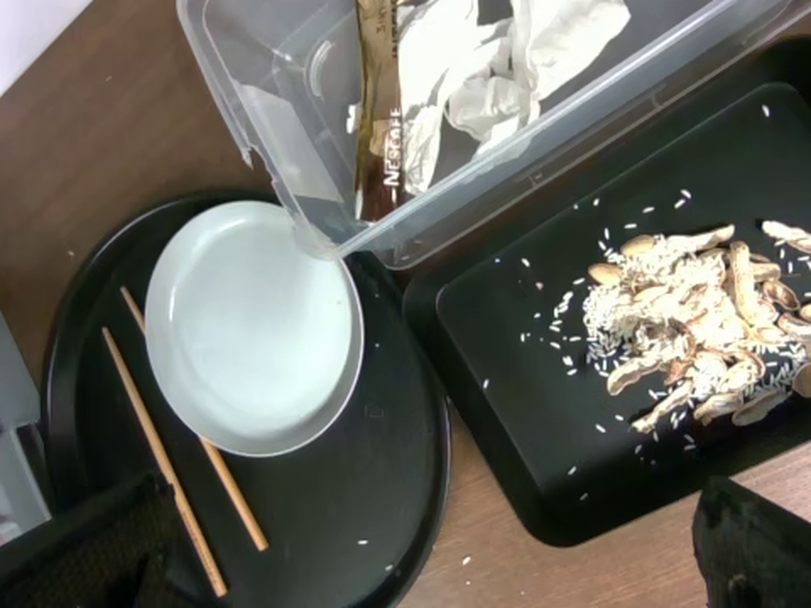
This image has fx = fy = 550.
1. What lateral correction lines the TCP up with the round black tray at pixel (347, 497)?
63 mm left, approximately.
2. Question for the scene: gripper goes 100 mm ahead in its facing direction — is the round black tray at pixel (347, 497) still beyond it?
Yep
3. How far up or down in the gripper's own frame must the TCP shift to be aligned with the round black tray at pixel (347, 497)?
The gripper should go 224 mm down.
